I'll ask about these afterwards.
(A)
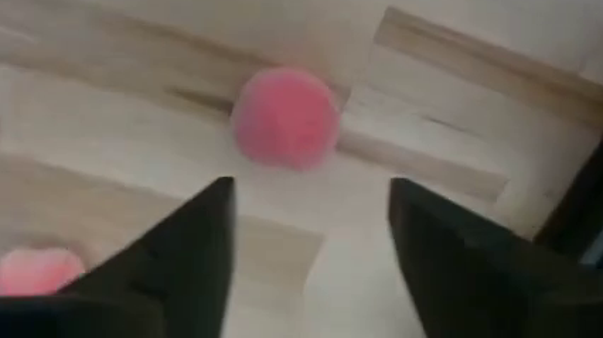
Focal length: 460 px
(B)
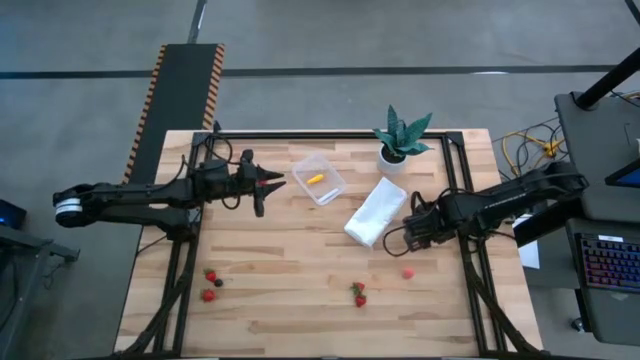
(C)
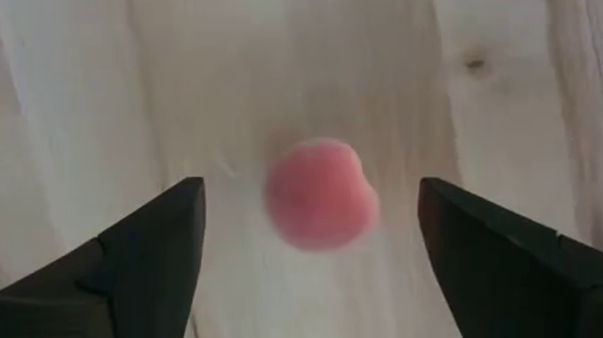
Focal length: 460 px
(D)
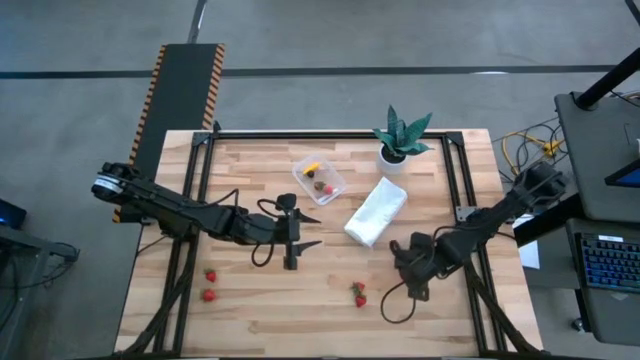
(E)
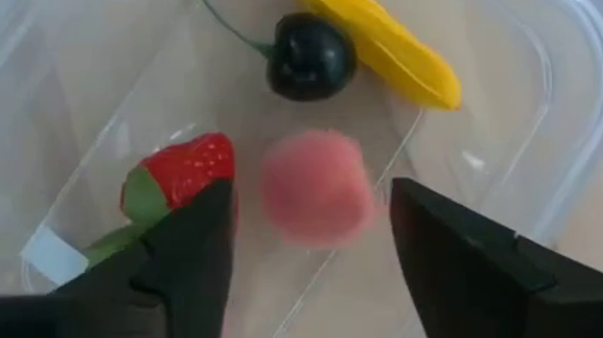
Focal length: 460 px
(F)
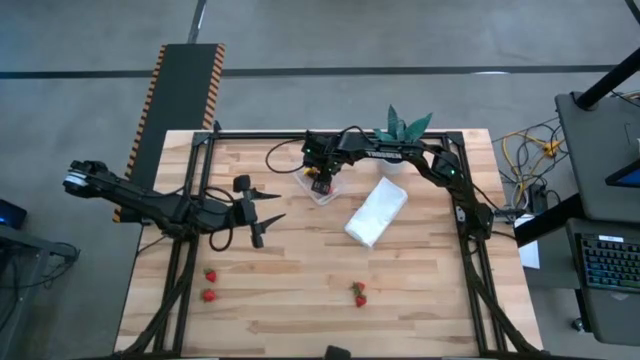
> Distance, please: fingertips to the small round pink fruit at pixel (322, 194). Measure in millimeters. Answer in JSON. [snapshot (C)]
{"answer_mm": 24}
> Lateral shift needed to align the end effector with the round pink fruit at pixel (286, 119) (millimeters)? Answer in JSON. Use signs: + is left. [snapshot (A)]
{"left_mm": 9}
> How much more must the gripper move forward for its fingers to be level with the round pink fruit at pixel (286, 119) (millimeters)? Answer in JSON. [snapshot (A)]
{"answer_mm": 27}
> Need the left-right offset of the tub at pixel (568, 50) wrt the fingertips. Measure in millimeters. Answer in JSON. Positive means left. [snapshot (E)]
{"left_mm": -86}
